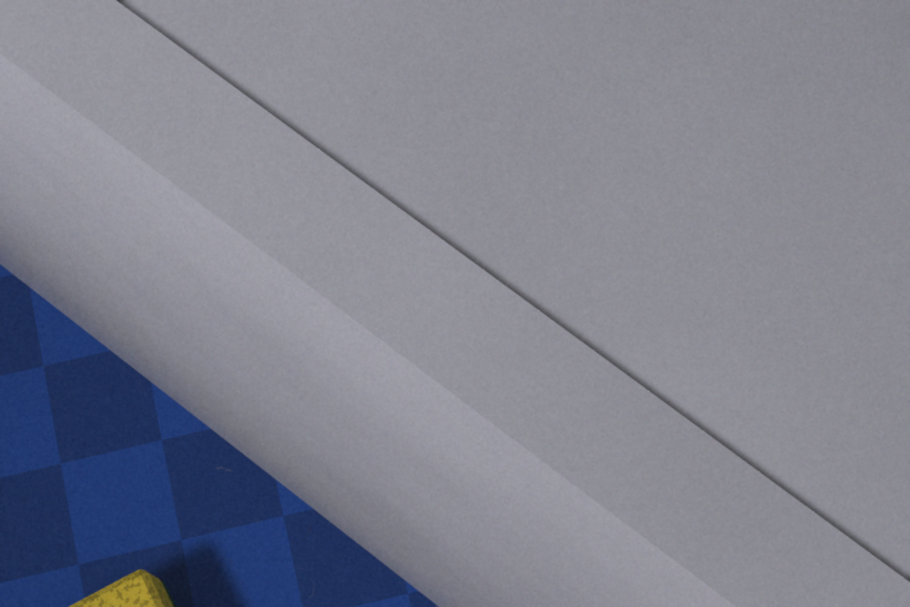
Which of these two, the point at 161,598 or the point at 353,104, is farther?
the point at 161,598

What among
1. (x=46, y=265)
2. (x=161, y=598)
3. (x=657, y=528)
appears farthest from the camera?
(x=161, y=598)

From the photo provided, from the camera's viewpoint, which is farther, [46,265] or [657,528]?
[46,265]

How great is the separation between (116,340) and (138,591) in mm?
75

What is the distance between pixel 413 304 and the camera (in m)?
0.204

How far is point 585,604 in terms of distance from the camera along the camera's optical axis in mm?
284

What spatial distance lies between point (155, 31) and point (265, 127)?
0.019m

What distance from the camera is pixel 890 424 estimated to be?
0.655 feet

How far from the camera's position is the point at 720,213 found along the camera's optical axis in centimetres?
20.7

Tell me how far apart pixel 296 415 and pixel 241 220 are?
0.449 ft

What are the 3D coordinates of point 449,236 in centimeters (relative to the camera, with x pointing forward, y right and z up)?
(20.6, -0.1, 0.8)

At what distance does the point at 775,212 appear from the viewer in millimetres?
207

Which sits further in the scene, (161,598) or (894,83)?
(161,598)

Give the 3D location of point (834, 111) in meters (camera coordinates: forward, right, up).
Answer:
(0.210, 0.047, 0.024)

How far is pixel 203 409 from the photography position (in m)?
0.498

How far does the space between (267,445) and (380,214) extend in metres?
0.252

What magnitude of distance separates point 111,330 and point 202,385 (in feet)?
0.203

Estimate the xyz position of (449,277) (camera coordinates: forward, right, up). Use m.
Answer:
(0.205, -0.001, 0.003)

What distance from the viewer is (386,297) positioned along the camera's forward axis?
20.4 centimetres

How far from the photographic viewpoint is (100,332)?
0.519 meters

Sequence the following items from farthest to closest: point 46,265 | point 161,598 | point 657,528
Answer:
point 161,598, point 46,265, point 657,528

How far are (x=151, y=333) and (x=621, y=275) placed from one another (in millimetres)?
219

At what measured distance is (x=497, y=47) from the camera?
213mm
